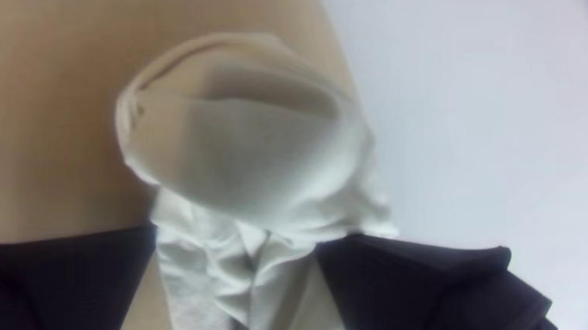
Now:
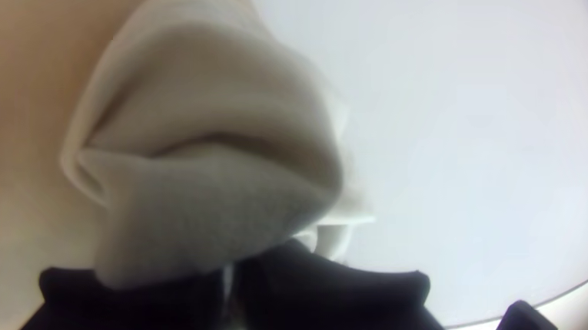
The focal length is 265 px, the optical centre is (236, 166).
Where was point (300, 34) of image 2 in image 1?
[405, 228]
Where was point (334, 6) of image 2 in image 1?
[433, 214]
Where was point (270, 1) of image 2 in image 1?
[391, 200]
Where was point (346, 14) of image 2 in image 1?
[439, 220]
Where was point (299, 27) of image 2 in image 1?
[405, 224]
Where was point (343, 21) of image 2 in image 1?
[436, 225]
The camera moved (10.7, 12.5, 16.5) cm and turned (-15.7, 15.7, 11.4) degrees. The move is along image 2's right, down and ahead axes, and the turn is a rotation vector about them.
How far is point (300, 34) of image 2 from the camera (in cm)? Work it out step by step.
Same point in image 1: (405, 228)
Lens distortion: too large to triangulate
Estimated depth ≈ 32.9 cm
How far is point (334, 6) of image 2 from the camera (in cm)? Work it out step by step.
Same point in image 1: (433, 214)
Lens distortion: too large to triangulate
Estimated depth ≈ 28.8 cm
